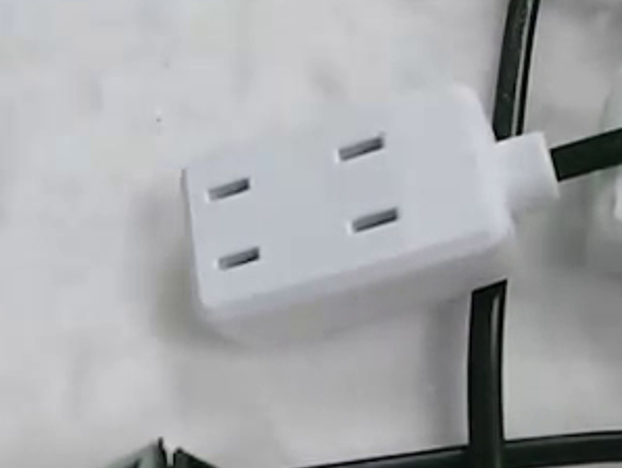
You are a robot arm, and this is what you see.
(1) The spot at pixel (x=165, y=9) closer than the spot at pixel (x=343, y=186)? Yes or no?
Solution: No
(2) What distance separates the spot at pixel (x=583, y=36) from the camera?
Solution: 15.4cm
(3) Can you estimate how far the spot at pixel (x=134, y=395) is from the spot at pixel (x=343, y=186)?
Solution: 4.5cm
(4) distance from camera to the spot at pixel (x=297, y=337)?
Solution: 14.4cm
